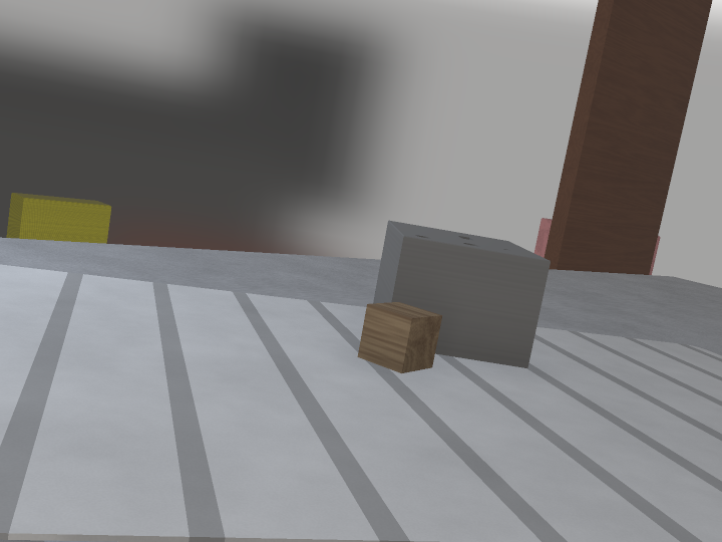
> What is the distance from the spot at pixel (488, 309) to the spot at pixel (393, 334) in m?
0.085
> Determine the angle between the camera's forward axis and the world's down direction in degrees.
82
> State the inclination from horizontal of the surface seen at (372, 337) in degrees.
90
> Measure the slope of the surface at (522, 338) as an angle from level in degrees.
90
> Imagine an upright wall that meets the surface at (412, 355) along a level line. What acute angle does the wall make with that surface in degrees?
0
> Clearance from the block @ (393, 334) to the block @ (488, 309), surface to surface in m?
0.015
